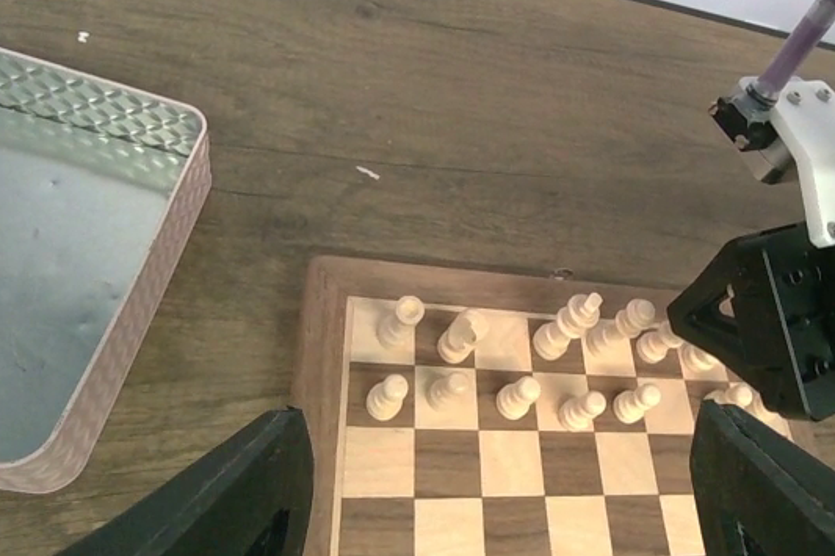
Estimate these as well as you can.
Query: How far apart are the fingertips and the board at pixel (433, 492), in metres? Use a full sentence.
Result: The distance separating the board at pixel (433, 492) from the fingertips is 0.194 m.
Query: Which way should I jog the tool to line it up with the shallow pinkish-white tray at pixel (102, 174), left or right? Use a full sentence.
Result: To center on the shallow pinkish-white tray, the arm must translate left.
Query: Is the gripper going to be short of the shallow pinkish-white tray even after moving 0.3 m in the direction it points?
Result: no
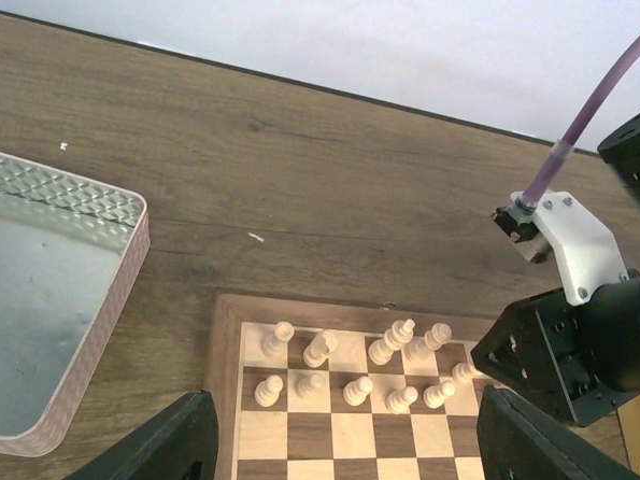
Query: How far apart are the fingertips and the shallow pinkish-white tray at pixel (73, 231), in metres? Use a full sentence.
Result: The distance separating the shallow pinkish-white tray from the fingertips is 0.314 m.
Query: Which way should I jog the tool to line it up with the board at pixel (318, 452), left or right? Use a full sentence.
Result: To center on the board at pixel (318, 452), the arm must translate left.
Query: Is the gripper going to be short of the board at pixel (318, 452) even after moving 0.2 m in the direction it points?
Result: no
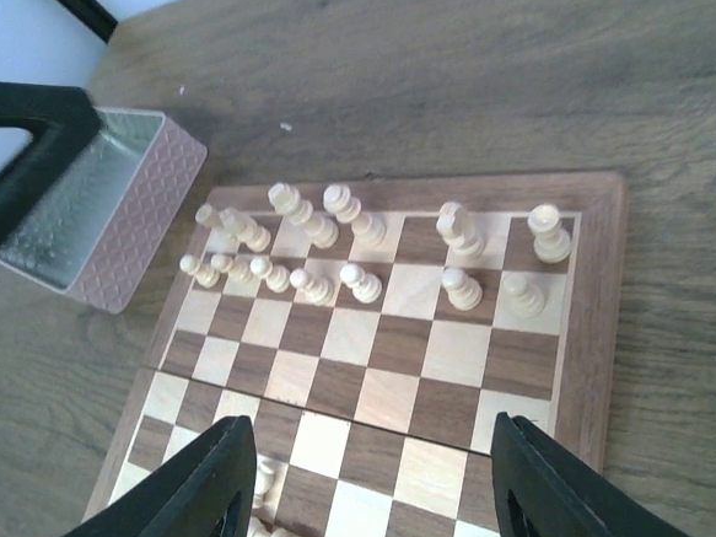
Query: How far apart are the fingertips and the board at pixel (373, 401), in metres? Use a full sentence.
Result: The distance separating the board from the fingertips is 0.151 m.
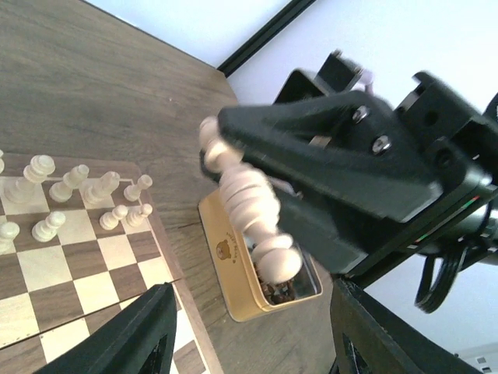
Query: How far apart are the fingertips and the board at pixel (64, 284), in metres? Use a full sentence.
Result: The distance separating the board from the fingertips is 0.197 m.
